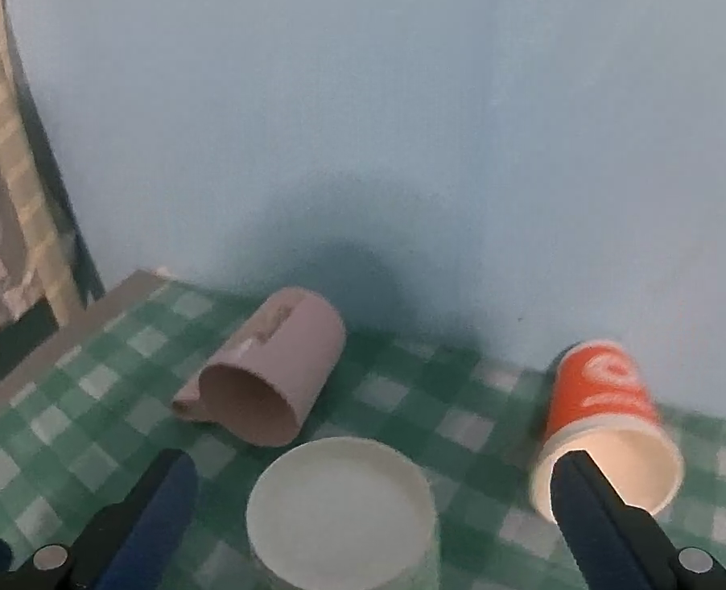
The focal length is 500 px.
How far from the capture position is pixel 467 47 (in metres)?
0.268

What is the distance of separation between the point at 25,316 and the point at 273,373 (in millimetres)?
456

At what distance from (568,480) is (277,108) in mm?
330

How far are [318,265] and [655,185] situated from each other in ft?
0.880

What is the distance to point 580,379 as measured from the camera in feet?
0.923

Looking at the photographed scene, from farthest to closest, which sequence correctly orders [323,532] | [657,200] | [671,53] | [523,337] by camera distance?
[523,337] → [657,200] → [671,53] → [323,532]

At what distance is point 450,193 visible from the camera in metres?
0.328

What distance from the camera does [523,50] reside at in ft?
0.834

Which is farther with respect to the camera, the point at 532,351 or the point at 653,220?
the point at 532,351

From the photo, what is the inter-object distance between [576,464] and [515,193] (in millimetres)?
237

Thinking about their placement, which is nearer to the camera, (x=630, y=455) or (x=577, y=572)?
(x=577, y=572)

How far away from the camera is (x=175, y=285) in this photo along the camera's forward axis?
49.4cm

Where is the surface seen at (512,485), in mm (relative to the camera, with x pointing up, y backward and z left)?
(-121, -290, -95)

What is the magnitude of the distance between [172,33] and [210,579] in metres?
0.403

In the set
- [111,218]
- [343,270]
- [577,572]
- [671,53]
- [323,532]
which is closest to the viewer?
[323,532]

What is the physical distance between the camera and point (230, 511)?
0.921 ft

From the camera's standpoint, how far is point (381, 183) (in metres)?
0.348

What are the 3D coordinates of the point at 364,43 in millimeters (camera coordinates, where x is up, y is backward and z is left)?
(164, -296, 0)

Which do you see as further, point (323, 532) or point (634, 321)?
point (634, 321)

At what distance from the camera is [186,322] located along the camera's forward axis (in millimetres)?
444

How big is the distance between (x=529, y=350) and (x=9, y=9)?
70.2 cm

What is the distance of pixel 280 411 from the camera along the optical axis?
0.329 meters

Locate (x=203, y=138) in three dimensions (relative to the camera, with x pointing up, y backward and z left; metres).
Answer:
(0.136, -0.399, 0.137)
